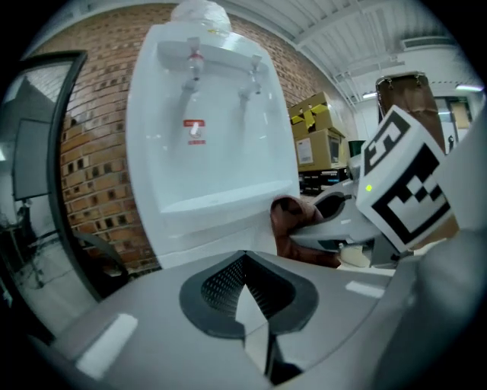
Operator: Compared with the spot at pixel (349, 196), is the spot at pixel (178, 200) closer to the camera? True or false?
Robot: False
Operator: The spot at pixel (331, 110) vs the spot at pixel (164, 137): is the first one nearer the camera? True or false?
Robot: False
Operator: How much farther from the camera is the spot at pixel (189, 259) than the spot at pixel (147, 174)? Roughly is fine.
Robot: I'd say 0.03 m.
Operator: Estimate depth: the cloth at (293, 221). Roughly is fine.
Robot: Looks like 0.14 m.
Operator: Judge whether the spot at pixel (264, 137) lies more than 0.1 m away from the camera. True or false?
Robot: True
Operator: Measure how far the spot at pixel (331, 110) and the cloth at (293, 221) are from each other. Roughly is fine.
Robot: Roughly 0.75 m.
Operator: distance the spot at pixel (164, 137) and the spot at pixel (264, 137)
Roughly is fine.
Robot: Around 0.18 m.
